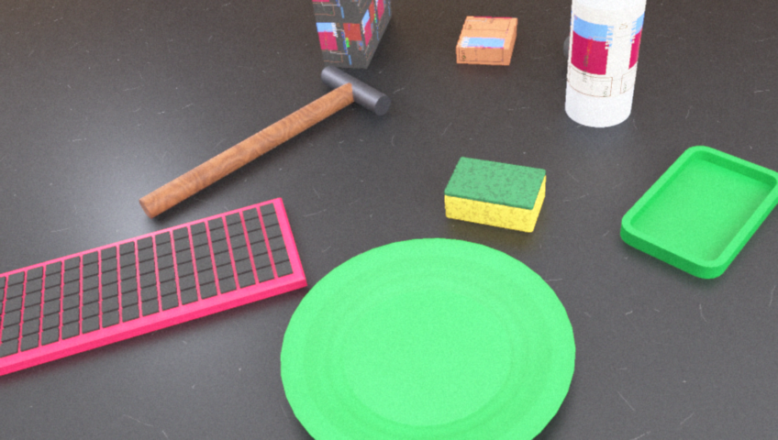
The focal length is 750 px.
How far is the plate at (428, 346) from where the picture was taken?
Options: 26 in | 15 in | 8 in
26 in

Is it the sponge at (495, 193) or the box at (486, 40) that's closer to the camera?
Options: the box | the sponge
the sponge

Estimate how far from the lens pixel (683, 375) is.
Options: 254 in | 54 in | 25 in | 117 in
25 in

Depth check: is pixel (289, 340) in front of pixel (254, 186) from the camera's point of view?
Options: Yes | No
Yes

